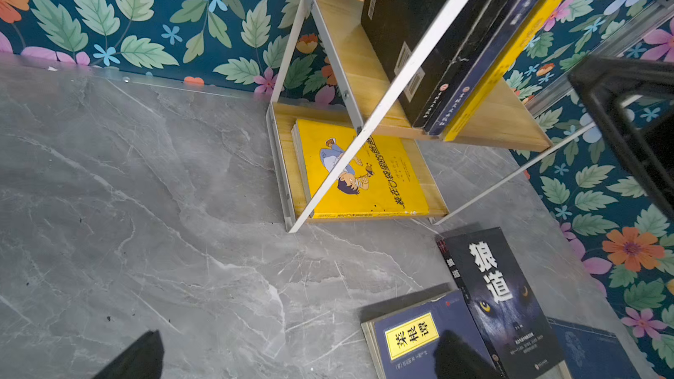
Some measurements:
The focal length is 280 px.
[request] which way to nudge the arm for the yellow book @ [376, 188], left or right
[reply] right
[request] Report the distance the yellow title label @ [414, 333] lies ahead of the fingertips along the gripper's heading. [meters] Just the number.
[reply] 0.184
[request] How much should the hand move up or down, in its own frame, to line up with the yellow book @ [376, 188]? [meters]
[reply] down 0.101
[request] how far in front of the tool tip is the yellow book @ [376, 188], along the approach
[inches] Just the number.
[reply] 12.5
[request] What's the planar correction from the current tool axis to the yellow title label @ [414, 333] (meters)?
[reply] right 0.154, down 0.235
